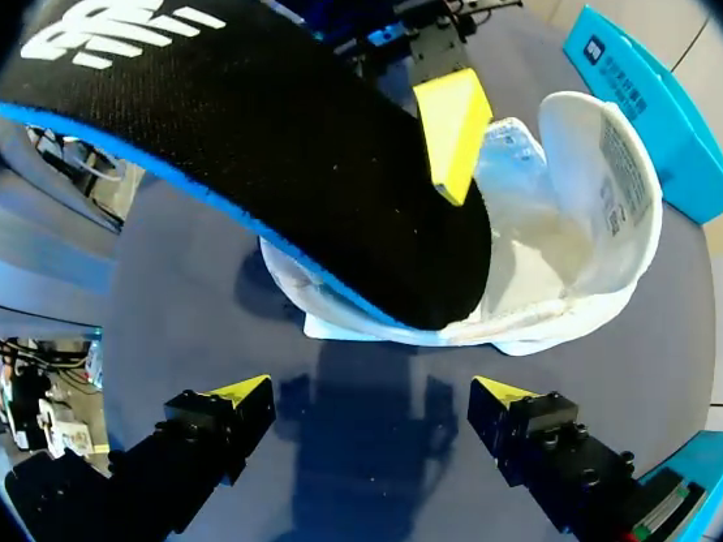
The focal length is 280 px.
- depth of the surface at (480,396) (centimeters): 9.4
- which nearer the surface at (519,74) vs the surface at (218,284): surface at (218,284)
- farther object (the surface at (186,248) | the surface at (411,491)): surface at (186,248)
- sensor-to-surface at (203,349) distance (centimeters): 19.4
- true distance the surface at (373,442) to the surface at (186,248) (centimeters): 23.0
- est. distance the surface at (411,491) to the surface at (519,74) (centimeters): 50.5
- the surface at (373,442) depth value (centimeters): 17.3
